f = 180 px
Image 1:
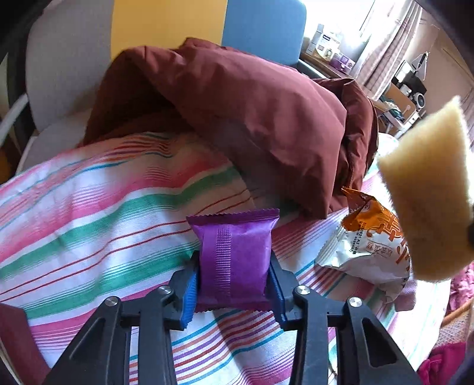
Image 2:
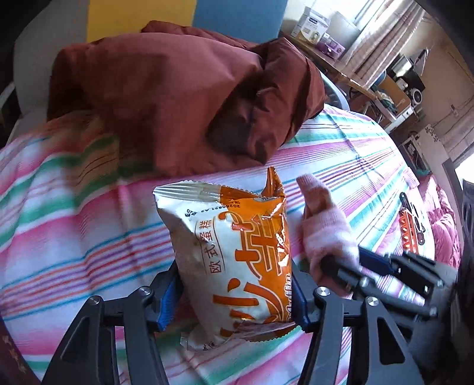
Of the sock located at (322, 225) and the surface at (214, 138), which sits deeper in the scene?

Of the sock located at (322, 225) and the surface at (214, 138), the one with the larger depth is the surface at (214, 138).

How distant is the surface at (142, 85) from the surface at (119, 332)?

The surface at (119, 332) and the surface at (142, 85) are 193 millimeters apart.

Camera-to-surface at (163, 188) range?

The distance between the camera and the surface at (163, 188) comes out to 98 millimeters.

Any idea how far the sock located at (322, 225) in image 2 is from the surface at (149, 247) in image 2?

Taking depth into account, the sock located at (322, 225) in image 2 and the surface at (149, 247) in image 2 are 145 millimeters apart.

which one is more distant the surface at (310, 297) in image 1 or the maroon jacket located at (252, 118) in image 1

Between the surface at (310, 297) in image 1 and the maroon jacket located at (252, 118) in image 1, the greater distance from the camera belongs to the maroon jacket located at (252, 118) in image 1.

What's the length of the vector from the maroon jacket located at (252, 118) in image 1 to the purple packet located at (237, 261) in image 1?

A straight line from the maroon jacket located at (252, 118) in image 1 to the purple packet located at (237, 261) in image 1 would be 96 millimeters long.

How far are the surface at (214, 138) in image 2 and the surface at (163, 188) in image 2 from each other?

The straight-line distance between the surface at (214, 138) in image 2 and the surface at (163, 188) in image 2 is 99 millimeters.

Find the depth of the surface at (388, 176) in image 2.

Measured from the camera, the surface at (388, 176) in image 2 is 281 millimeters away.

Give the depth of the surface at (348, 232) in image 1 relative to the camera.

From where the picture was taken, the surface at (348, 232) in image 1 is about 128 millimeters away.

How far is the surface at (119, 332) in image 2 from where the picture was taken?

The picture puts the surface at (119, 332) in image 2 at a depth of 90 millimeters.

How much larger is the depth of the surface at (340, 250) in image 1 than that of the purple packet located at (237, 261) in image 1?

Compared with the purple packet located at (237, 261) in image 1, the surface at (340, 250) in image 1 is farther from the lens by 31 millimeters.

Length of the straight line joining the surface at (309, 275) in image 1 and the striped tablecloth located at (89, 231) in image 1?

From the surface at (309, 275) in image 1 to the striped tablecloth located at (89, 231) in image 1 it is 177 millimeters.

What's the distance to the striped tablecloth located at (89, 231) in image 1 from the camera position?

The distance between the lens and the striped tablecloth located at (89, 231) in image 1 is 106 millimeters.

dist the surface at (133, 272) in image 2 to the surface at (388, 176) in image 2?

The straight-line distance between the surface at (133, 272) in image 2 and the surface at (388, 176) in image 2 is 453 millimeters.

